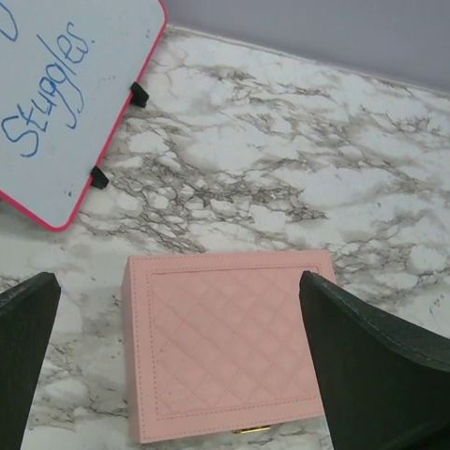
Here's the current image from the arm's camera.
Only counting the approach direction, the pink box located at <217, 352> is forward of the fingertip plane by 0.079 m.
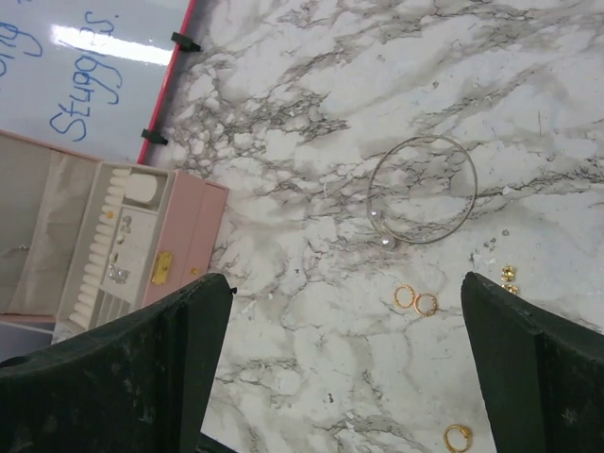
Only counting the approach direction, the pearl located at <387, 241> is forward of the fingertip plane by 0.163 m.
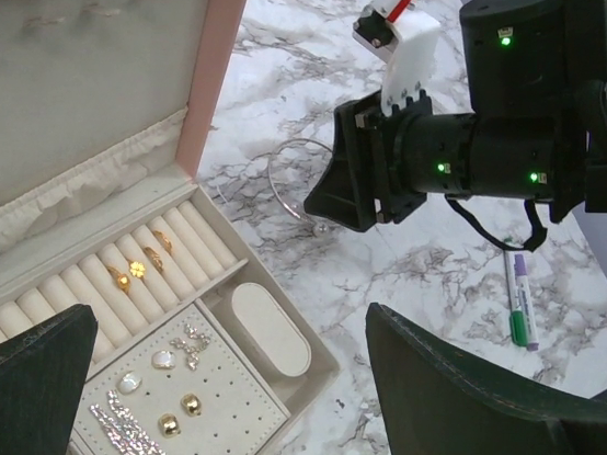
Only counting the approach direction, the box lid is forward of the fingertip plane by 0.115 m.
